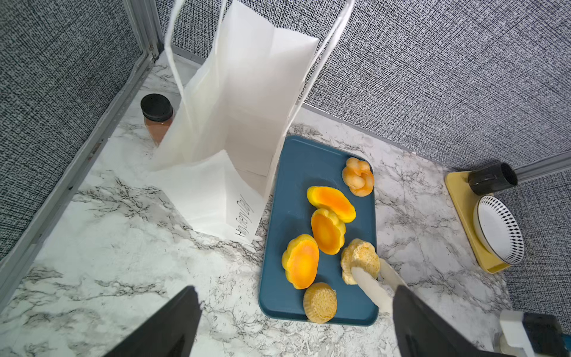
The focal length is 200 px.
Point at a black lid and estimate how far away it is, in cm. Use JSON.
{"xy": [155, 104], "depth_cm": 32.3}
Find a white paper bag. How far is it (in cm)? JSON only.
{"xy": [229, 83], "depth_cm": 28.7}
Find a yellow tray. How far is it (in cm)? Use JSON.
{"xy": [464, 198], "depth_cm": 66.1}
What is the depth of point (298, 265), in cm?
36.2
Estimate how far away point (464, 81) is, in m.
0.486
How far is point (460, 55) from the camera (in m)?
0.440
